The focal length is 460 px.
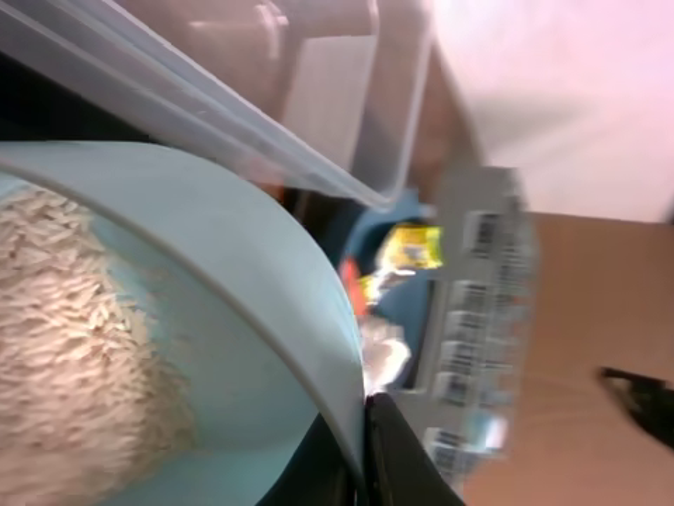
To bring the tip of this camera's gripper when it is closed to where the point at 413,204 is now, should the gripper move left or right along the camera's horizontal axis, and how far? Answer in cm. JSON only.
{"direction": "right", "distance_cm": 6.9}

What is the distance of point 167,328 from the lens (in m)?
0.133

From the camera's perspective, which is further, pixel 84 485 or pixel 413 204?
pixel 413 204

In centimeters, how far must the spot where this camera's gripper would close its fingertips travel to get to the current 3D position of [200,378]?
6.1

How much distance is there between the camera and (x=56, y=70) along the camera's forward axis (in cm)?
15.0

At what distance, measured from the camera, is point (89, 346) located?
0.123m

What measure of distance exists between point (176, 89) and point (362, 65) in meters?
0.168

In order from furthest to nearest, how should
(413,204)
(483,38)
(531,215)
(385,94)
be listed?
(531,215), (483,38), (413,204), (385,94)

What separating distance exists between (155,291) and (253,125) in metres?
0.062

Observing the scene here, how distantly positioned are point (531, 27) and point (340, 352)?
53.6 cm

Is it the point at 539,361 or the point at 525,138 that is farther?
the point at 539,361

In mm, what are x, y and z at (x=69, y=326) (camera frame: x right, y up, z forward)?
(-69, -19, 119)

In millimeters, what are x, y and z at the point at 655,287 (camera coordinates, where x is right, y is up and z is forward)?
(713, -77, 987)

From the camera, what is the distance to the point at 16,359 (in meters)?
0.112

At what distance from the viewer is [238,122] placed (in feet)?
0.495

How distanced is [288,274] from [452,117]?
2.092 ft

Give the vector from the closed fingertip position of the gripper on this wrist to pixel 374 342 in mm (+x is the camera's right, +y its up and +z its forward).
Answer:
(31, -47, 317)

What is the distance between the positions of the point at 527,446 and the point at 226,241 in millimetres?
1168

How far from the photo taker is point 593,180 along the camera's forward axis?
862 mm

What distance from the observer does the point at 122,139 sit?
0.195 metres

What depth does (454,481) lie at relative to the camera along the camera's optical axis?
54.3cm

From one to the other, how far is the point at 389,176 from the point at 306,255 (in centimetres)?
16.9

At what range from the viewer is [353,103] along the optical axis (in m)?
0.274

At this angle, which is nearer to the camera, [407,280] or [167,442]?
[167,442]

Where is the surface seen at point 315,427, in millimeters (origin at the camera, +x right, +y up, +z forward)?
(-3, -29, 75)

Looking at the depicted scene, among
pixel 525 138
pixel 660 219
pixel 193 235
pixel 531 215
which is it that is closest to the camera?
pixel 193 235

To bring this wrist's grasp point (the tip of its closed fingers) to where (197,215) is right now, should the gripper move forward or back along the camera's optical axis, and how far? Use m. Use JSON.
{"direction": "back", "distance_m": 0.021}
